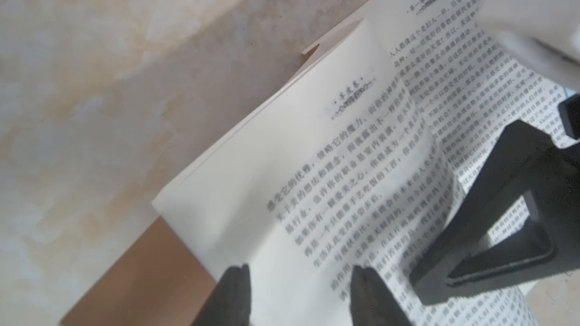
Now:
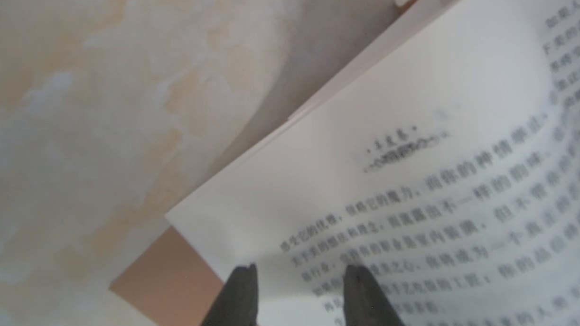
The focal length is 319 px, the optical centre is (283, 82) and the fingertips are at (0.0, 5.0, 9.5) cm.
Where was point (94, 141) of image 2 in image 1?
[115, 139]
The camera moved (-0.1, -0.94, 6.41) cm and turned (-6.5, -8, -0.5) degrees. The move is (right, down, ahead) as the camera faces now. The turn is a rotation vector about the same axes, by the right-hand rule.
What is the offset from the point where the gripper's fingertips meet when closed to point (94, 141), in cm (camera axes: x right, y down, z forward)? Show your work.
Match in image 1: (115, 139)
Lens distortion: small
Without the rotation = (115, 139) rotated by (6.5, 8, 0.5) degrees = (170, 99)
Shift in x = 170 - 94 = 76 px
Pixels from centre = 170 - 283 = -113 px
Depth = (focal length · move right - pixels from centre · move ahead) / shift = (319 · (-0.1) - (-113) · 6.41) / 76 = (-31.9 - (-724.33)) / 76 = 692.43 / 76 = 9.1 cm
Right of the camera = (x - centre x) · depth / focal length = (94 - 283) · 9.1 / 319 = -5.4 cm
Down from the camera = (y - centre y) · depth / focal length = (141 - 82) · 9.1 / 319 = 1.7 cm
Offset = (right, down, depth) - fingertips = (-5.4, 1.7, 9.1) - (0.0, 5.0, 9.5) = (-5.4, -3.3, -0.4) cm
Between the fingers? no
